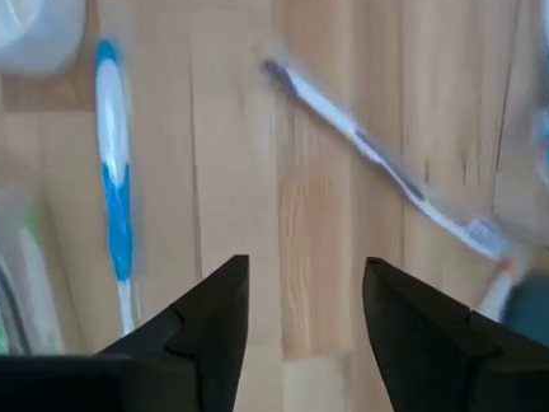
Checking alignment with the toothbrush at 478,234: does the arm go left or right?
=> right
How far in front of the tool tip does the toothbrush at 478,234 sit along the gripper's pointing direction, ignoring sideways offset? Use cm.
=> 14.1
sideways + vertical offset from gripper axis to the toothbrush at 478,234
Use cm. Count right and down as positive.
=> (12.1, 5.4)
